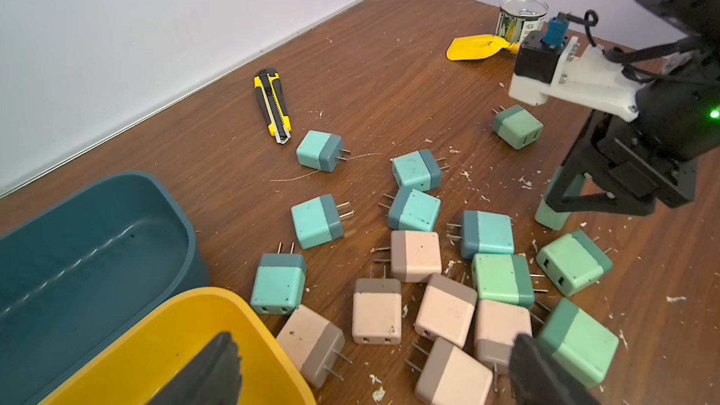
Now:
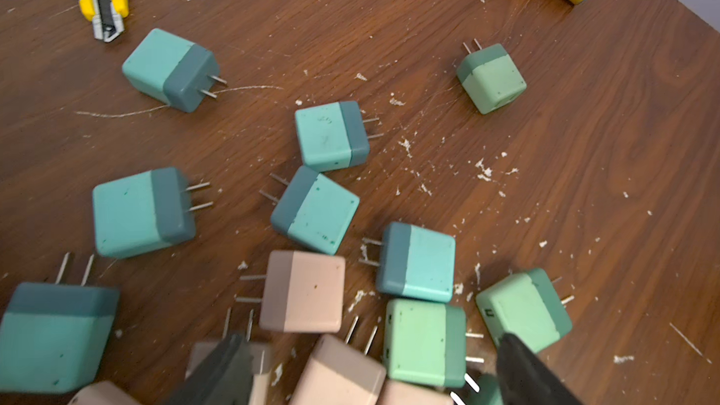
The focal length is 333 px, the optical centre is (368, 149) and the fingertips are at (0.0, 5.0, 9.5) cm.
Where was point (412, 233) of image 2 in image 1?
[478, 213]
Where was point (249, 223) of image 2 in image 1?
[373, 226]
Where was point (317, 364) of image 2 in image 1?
[431, 288]
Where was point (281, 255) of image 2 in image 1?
[398, 232]
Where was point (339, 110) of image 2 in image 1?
[418, 154]
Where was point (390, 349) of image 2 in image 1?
[477, 281]
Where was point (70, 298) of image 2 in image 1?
[288, 258]
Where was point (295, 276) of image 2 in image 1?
[408, 241]
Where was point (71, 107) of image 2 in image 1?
[267, 178]
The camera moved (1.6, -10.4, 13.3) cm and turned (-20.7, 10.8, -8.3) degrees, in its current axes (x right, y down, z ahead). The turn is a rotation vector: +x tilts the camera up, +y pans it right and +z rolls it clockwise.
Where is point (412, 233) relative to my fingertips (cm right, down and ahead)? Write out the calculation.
Match in image 1: (478, 213)
Lens distortion: small
With the camera's turn undone = (478, 213) rotated by (20.7, -10.8, 8.3) degrees = (409, 101)
Parallax in y = 101 - 233 = -132 px
Pixels from centre = 101 - 149 = -48 px
Depth = (focal length · move down - pixels from centre · move ahead) / parallax = (333 · (-10.4) - (-48) · 13.3) / (-132) = (-3463.2 - (-638.4)) / (-132) = -2824.8 / (-132) = 21.4 cm
Right of the camera ≈ 2.8 cm
Down from the camera ≈ 5.0 cm
From the fingertips = (right, down, depth) - fingertips = (2.8, 5.0, 21.4) - (0.0, 5.0, 9.5) = (2.8, 0.0, 11.9) cm
Between the fingers? no
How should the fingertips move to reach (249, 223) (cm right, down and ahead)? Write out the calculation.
Match in image 1: (373, 226)
Lens distortion: small
With the camera's turn undone = (373, 226) rotated by (20.7, -10.8, 8.3) degrees = (307, 100)
Parallax in y = 100 - 223 = -123 px
Pixels from centre = 100 - 149 = -49 px
Depth = (focal length · move down - pixels from centre · move ahead) / parallax = (333 · (-10.4) - (-49) · 13.3) / (-123) = (-3463.2 - (-651.7)) / (-123) = -2811.5 / (-123) = 22.9 cm
Right of the camera ≈ -8.1 cm
Down from the camera ≈ 4.7 cm
From the fingertips = (right, down, depth) - fingertips = (-8.1, 4.7, 22.9) - (0.0, 5.0, 9.5) = (-8.1, -0.3, 13.4) cm
Between the fingers? no
